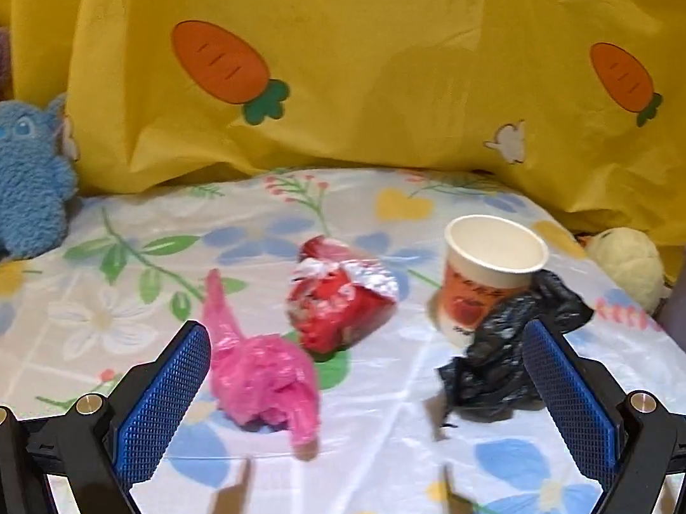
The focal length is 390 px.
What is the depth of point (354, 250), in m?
0.305
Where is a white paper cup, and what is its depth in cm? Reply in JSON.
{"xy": [474, 278], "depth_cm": 23.2}
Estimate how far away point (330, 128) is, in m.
0.448
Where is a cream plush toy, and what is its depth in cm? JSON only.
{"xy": [626, 255], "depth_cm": 41.3}
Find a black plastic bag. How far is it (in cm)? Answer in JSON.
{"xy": [485, 384], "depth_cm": 19.6}
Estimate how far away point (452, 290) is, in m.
0.253
